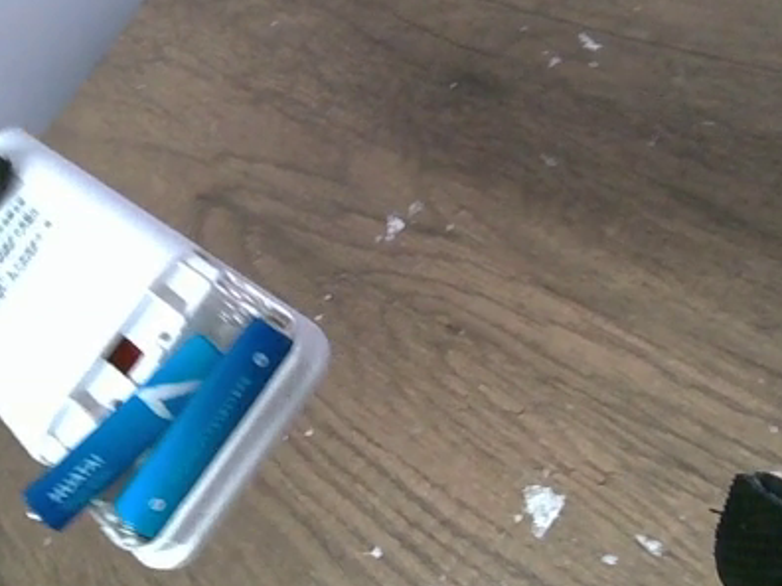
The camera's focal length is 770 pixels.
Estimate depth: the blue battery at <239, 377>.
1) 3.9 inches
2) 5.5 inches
2)

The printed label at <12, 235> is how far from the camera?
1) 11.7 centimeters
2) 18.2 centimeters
2)

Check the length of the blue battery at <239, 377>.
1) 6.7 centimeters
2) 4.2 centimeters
2)

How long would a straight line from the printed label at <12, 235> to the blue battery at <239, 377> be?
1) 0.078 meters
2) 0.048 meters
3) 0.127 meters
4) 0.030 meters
1)

